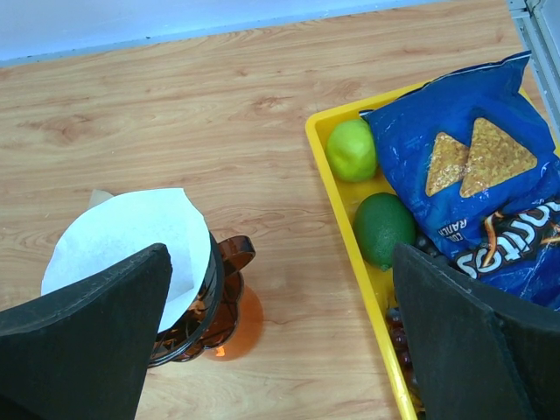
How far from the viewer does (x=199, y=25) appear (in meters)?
0.62

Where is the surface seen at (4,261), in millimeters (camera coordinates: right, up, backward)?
(-373, -69, -507)

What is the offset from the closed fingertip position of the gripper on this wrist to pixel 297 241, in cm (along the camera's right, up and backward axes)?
(2.6, -2.2, -30.7)

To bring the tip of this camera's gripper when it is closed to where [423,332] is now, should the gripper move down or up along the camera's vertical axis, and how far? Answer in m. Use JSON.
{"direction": "down", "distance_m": 0.021}

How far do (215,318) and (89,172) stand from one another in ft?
1.23

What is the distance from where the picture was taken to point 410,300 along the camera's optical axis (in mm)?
127

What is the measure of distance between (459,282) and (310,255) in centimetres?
35.1

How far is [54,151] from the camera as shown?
0.56 metres

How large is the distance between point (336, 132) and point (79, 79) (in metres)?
0.46

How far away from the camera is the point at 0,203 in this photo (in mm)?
545

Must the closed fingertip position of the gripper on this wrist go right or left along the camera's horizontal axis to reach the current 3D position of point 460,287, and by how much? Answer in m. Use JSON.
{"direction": "right", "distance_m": 0.051}

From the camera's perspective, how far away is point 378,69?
0.53 metres

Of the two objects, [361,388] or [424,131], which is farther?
[361,388]

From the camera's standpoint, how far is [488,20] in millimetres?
539

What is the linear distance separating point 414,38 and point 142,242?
1.656ft

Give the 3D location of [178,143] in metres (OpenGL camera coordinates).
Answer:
(-0.146, 0.095, -0.537)

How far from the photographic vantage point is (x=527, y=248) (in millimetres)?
319

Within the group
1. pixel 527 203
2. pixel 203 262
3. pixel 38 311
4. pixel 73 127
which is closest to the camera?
pixel 38 311

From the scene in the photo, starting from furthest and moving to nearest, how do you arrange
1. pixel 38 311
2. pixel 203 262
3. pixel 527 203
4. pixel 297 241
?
1. pixel 297 241
2. pixel 527 203
3. pixel 203 262
4. pixel 38 311

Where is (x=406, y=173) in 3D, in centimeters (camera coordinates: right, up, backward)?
(12.7, 3.6, -37.5)

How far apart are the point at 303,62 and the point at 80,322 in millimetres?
540

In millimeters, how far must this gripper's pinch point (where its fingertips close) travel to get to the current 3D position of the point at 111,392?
71

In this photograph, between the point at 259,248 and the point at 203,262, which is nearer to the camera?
the point at 203,262

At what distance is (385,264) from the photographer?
14.97 inches

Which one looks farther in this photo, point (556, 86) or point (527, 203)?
point (556, 86)

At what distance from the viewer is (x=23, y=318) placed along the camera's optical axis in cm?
7.6

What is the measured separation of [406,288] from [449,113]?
0.917ft
